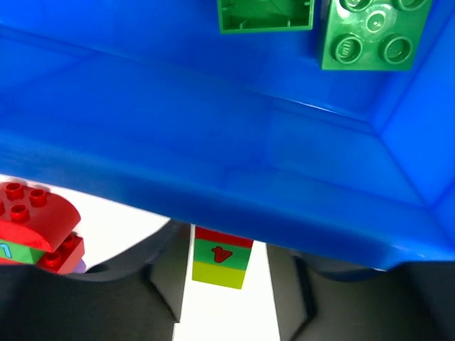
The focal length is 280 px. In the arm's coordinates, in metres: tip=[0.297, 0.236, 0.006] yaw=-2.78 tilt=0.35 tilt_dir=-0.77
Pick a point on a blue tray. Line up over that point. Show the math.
Blue tray: at (139, 108)
Spot straight below the gripper: (232, 193)
Gap right in the image ≈ -0.023 m
Gap up in the image ≈ 0.067 m
Image right, in the arm's axes = (cos(yaw), sin(yaw)) = (cos(-2.78), sin(-2.78)) = (-0.935, -0.354)
Image up, in the arm's axes = (-sin(yaw), cos(yaw)) = (0.354, -0.935)
Move = gap right · image right + gap up · image up = -0.023 · (-0.935, -0.354) + 0.067 · (0.354, -0.935) = (0.045, -0.055) m
New position = tip + move = (0.297, 0.236) + (0.045, -0.055) = (0.342, 0.181) m
Distance to move = √(0.045² + (-0.055)²) = 0.071 m
Lined up already (within 0.02 m)? 0.071 ≥ 0.02, so no
